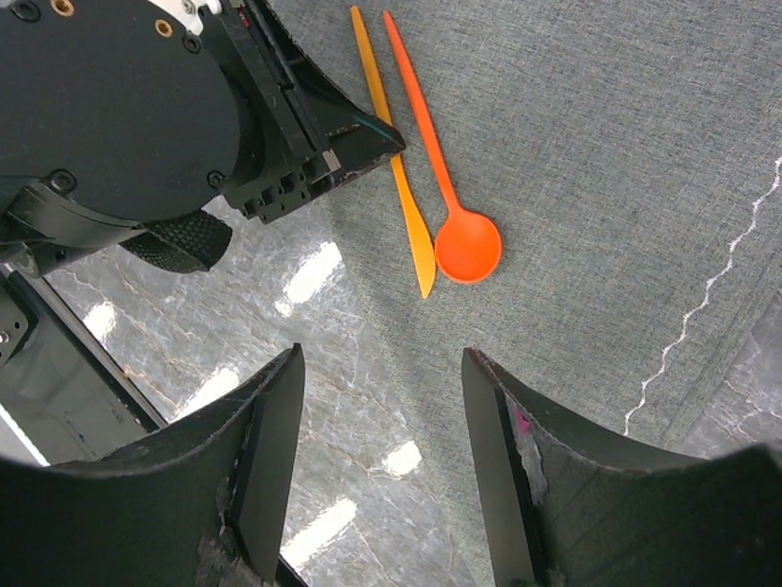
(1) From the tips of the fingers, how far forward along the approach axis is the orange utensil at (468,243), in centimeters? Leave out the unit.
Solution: 13
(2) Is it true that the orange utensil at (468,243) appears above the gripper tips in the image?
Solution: yes
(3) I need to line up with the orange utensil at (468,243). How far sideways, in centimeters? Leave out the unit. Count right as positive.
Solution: 5
